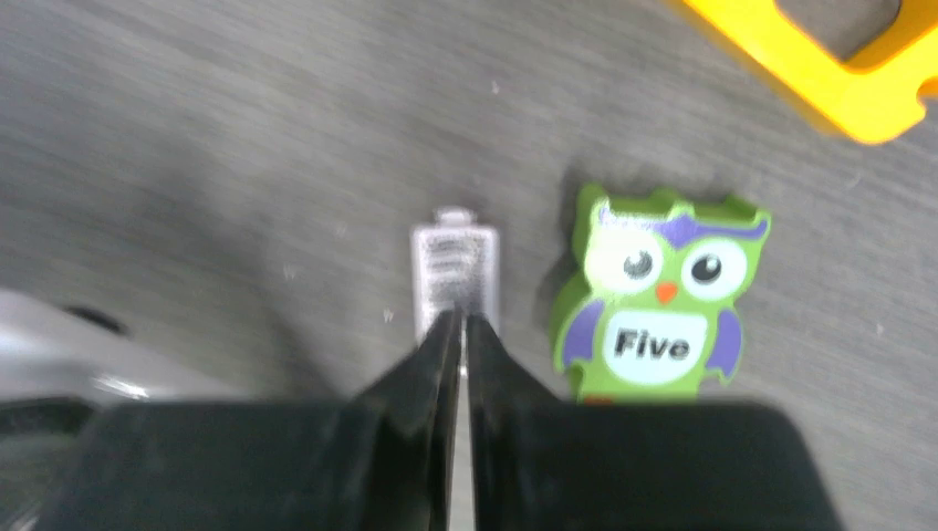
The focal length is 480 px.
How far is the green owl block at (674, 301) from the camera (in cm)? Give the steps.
Actual size ≈ 4.6 cm
Edge pixels: (572, 278), (737, 316)
Apparent size = sqrt((737 - 572)^2 + (316 - 278)^2) = 169 px
Depth = focal length * actual size / apparent size = 480 * 4.6 / 169 = 13.1 cm
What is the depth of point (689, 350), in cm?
13.7
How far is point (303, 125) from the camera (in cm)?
13.4
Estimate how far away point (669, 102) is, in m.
0.129
